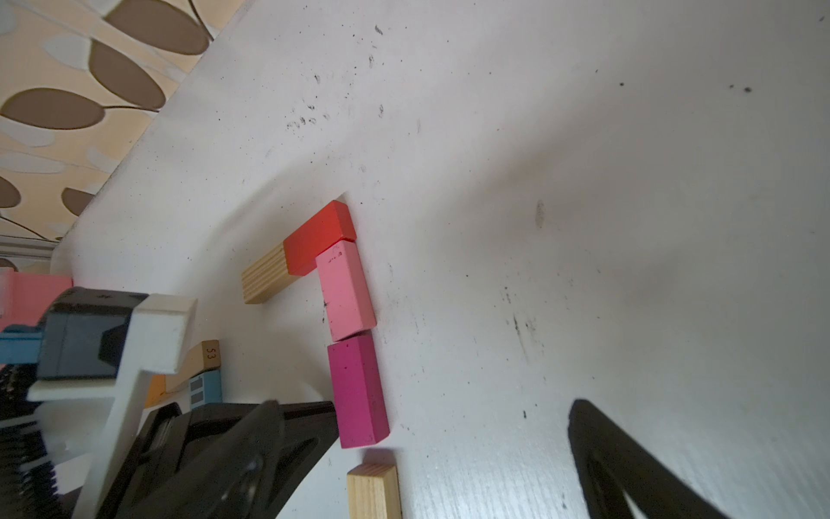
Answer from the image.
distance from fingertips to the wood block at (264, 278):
20.5 cm.
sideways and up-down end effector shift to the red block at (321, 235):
Left: 7.5 cm, up: 0.2 cm.
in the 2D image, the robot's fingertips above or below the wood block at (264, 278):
Below.
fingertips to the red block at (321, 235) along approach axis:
13.8 cm.
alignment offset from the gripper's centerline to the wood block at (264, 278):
Left: 13.4 cm, down: 3.9 cm.
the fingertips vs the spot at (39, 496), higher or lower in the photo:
Higher.
